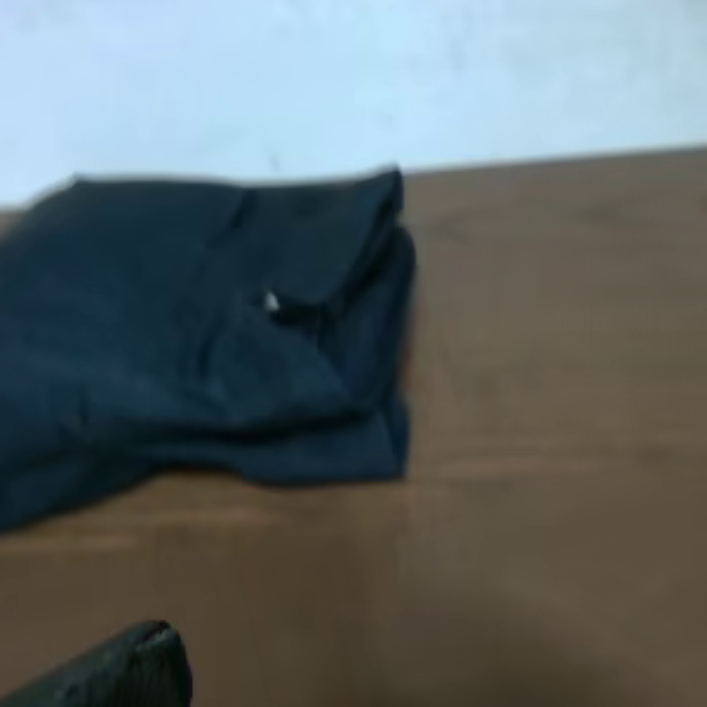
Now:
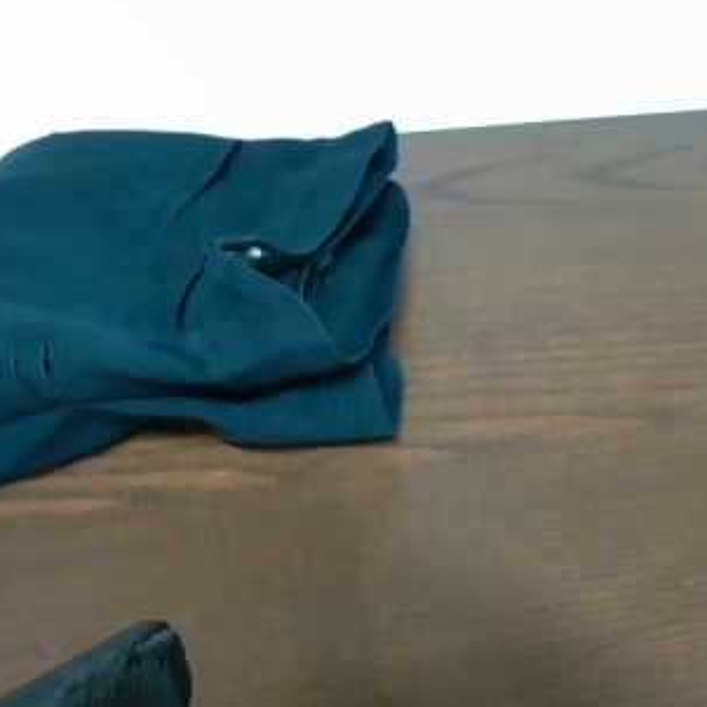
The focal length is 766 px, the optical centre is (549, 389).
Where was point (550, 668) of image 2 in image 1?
[548, 694]
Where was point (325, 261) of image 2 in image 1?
[337, 308]
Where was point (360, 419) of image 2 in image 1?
[369, 459]
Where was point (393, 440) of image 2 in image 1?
[400, 478]
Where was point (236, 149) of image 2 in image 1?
[249, 198]
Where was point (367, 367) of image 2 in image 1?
[376, 410]
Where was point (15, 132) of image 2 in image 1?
[40, 180]
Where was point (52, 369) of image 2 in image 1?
[87, 420]
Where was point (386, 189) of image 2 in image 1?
[393, 234]
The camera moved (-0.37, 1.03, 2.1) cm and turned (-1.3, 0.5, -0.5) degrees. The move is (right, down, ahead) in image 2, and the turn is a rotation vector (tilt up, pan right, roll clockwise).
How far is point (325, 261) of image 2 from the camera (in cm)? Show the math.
Same point in image 1: (337, 308)
Lens distortion: small
Without the rotation = (337, 308) rotated by (1.3, -0.5, 0.5) degrees = (330, 288)
Parallax in y = 288 - 261 = 27 px
Pixels from centre = 288 - 389 = -101 px
Depth = (focal length * move down - pixels from centre * move ahead) / parallax = (766 * 1.03 - (-101) * 2.1) / 27 = (788.98 - (-212.1)) / 27 = 1001.08 / 27 = 37.1 cm
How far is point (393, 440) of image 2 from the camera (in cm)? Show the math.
Same point in image 1: (400, 478)
Lens distortion: small
Without the rotation = (400, 478) rotated by (1.3, -0.5, 0.5) degrees = (393, 459)
Parallax in y = 459 - 440 = 19 px
Pixels from centre = 459 - 389 = 70 px
Depth = (focal length * move down - pixels from centre * move ahead) / parallax = (766 * 1.03 - 70 * 2.1) / 19 = (788.98 - 147) / 19 = 641.98 / 19 = 33.8 cm
